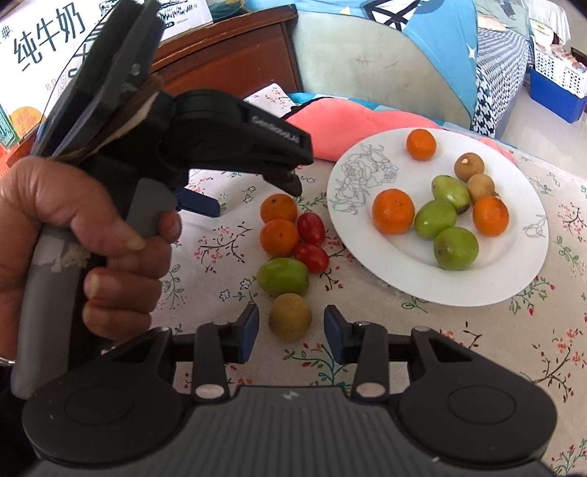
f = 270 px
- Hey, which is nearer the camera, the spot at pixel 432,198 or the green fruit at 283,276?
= green fruit at 283,276
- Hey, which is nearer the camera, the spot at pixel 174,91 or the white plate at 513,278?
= white plate at 513,278
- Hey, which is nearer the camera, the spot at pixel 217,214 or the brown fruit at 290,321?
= brown fruit at 290,321
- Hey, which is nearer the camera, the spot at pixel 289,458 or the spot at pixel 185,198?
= spot at pixel 289,458
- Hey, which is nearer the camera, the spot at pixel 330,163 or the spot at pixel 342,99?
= spot at pixel 330,163
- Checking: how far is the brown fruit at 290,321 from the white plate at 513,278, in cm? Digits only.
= 16
